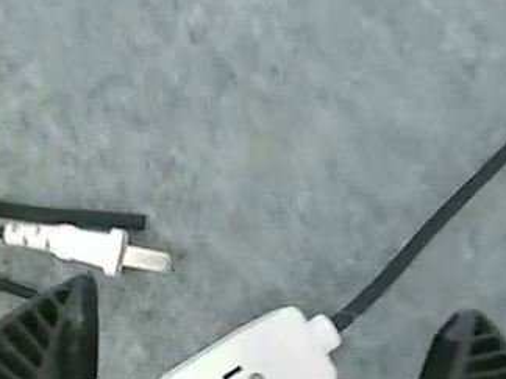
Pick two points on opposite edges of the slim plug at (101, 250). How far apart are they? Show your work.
Physical size ≈ 5.4 cm
Edges: (10, 245), (169, 255)
Size in pixels = sqrt((169 - 10)^2 + (255 - 245)^2) = 159 px
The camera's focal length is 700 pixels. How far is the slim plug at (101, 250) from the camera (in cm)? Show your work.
Distance from the camera = focal length * physical size / size in pixels = 700 * 5.4 / 159 = 23.8 cm
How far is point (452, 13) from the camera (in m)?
0.278
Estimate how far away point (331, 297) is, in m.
0.244
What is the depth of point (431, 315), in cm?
24.8
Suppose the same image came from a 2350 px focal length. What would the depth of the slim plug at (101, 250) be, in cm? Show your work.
Distance from the camera = focal length * physical size / size in pixels = 2350 * 5.4 / 159 = 79.8 cm
